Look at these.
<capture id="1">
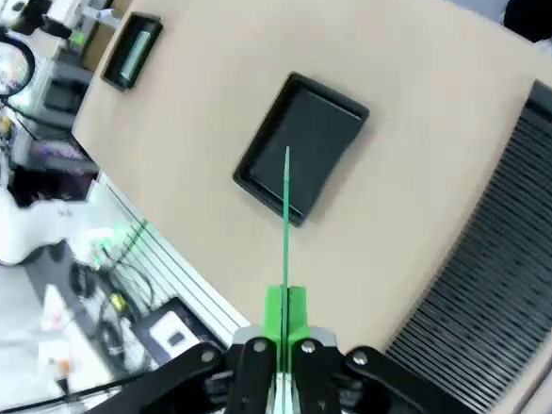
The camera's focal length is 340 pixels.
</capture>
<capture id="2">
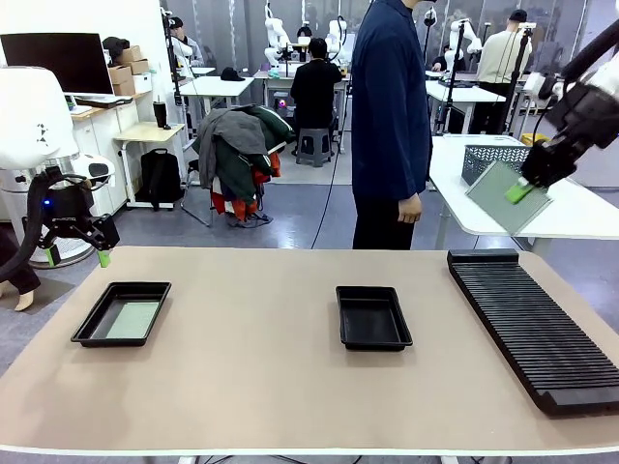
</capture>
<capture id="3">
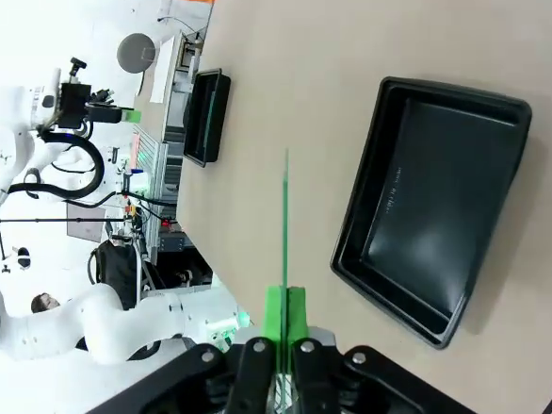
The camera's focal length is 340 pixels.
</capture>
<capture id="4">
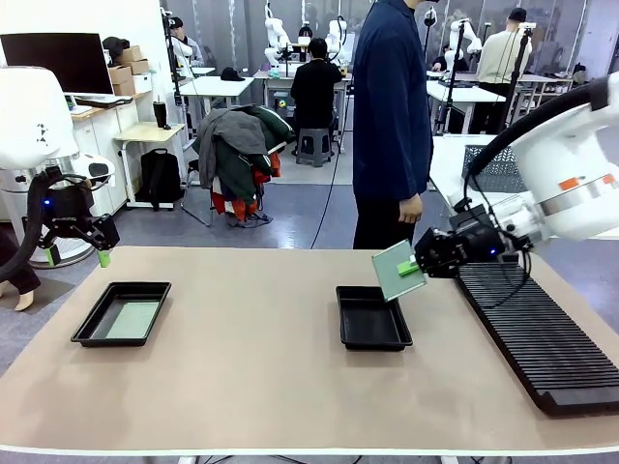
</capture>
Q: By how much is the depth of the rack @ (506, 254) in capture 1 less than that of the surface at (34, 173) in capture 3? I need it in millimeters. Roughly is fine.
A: 1116 millimetres
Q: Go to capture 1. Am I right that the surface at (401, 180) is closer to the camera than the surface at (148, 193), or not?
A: yes
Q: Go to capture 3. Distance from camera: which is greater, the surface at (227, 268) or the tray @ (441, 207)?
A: the surface at (227, 268)
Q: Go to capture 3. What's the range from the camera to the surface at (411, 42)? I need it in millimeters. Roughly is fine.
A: about 279 millimetres
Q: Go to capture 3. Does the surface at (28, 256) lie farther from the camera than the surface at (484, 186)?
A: yes
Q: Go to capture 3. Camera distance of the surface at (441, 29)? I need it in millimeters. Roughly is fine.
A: about 249 millimetres
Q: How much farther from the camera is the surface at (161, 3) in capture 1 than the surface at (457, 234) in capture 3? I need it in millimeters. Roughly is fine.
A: 437 millimetres
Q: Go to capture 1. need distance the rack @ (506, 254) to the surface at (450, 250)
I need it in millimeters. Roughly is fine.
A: about 75 millimetres
